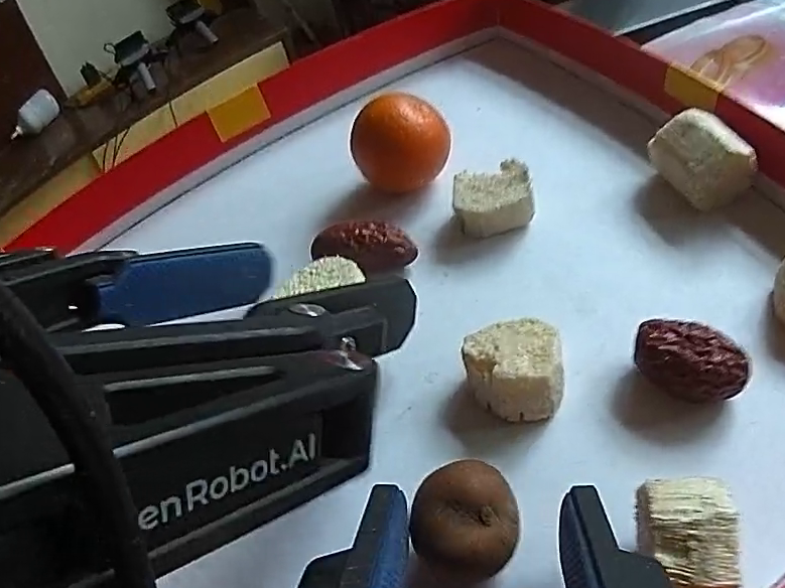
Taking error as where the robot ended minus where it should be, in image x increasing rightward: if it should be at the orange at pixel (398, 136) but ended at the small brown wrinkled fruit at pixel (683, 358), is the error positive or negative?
positive
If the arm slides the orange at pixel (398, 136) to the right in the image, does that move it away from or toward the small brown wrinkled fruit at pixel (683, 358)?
toward
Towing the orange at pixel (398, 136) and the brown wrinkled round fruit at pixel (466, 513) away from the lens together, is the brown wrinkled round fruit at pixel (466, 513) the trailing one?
yes
